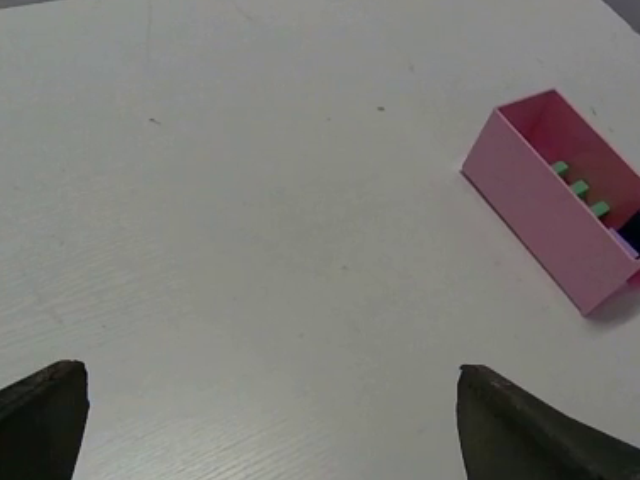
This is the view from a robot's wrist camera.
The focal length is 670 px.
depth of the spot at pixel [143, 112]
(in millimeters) about 551 mm
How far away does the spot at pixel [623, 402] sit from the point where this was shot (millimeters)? about 489 mm
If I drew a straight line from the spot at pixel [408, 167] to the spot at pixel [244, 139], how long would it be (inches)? about 5.6 in
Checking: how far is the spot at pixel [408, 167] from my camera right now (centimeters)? about 58.5 cm
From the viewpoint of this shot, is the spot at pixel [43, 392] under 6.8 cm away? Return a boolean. false
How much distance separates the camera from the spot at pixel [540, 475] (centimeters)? about 9.6 cm
